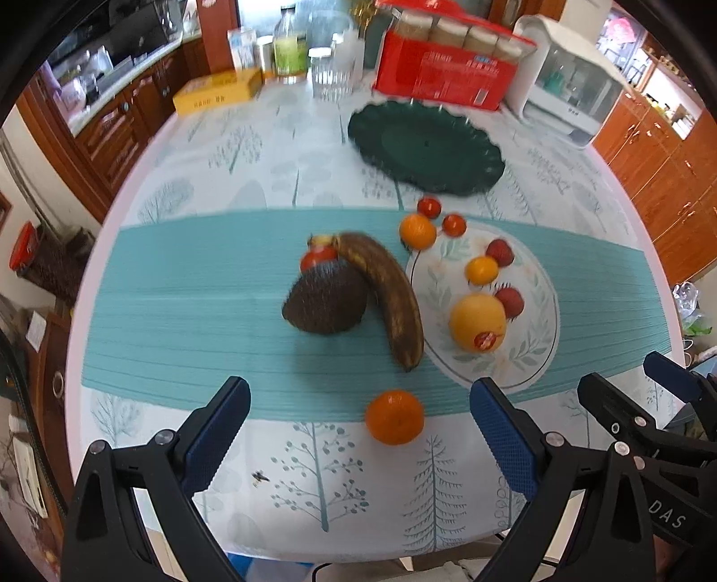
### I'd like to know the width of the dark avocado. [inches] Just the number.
2.4

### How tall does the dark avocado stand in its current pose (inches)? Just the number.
2.2

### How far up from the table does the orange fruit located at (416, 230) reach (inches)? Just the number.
1.4

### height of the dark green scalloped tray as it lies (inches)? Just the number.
0.9

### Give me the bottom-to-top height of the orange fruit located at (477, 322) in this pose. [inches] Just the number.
1.9

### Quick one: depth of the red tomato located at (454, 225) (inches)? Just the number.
11.3

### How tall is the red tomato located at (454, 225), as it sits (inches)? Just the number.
0.9

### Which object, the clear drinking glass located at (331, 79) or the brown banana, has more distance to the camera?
clear drinking glass

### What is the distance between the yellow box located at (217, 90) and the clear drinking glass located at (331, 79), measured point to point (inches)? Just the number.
9.3

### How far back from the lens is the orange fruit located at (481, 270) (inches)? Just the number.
10.3

